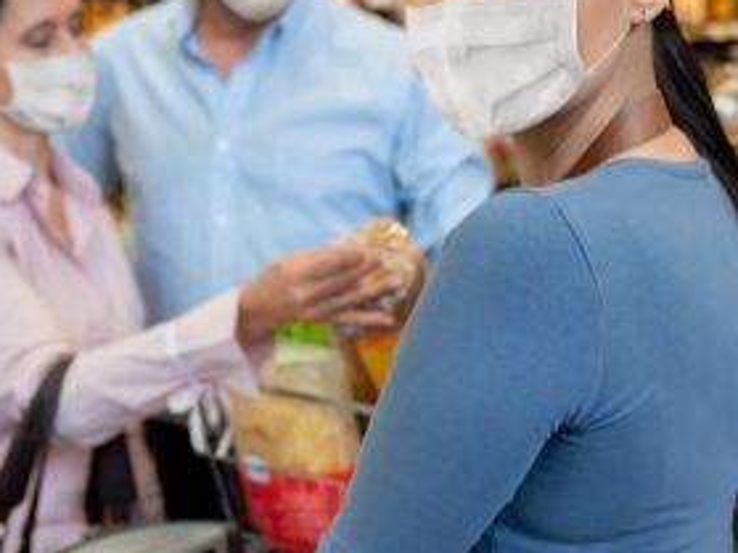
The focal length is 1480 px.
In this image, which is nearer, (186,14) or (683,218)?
(683,218)

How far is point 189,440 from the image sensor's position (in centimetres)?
199

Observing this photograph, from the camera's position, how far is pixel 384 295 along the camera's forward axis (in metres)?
1.68

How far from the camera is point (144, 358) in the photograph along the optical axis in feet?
5.82

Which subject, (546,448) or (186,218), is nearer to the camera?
(546,448)

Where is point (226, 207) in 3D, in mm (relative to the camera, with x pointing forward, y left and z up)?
(2540, 244, 118)

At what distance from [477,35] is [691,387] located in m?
0.31

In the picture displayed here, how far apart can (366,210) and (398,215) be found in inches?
4.3

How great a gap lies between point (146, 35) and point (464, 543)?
1.82 meters

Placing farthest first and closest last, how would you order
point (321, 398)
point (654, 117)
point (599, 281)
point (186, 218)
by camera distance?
point (186, 218) → point (321, 398) → point (654, 117) → point (599, 281)

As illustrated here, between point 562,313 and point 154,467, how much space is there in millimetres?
1260

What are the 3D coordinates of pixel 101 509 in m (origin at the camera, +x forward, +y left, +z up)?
(1.98, 0.36, -0.31)

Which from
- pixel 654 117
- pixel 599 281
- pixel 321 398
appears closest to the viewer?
pixel 599 281

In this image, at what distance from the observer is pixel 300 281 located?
1.67 m

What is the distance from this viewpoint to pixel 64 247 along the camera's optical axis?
6.89 ft

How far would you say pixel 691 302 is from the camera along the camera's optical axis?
1.02 metres

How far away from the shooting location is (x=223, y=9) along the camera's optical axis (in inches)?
101

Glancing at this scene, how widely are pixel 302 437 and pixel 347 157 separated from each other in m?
1.00

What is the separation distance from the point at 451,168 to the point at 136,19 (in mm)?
630

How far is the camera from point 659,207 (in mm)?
1021

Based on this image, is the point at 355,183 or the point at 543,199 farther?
the point at 355,183

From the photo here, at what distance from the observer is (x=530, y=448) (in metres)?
0.97

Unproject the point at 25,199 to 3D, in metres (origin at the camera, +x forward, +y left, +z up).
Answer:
(2.08, 0.48, 0.11)
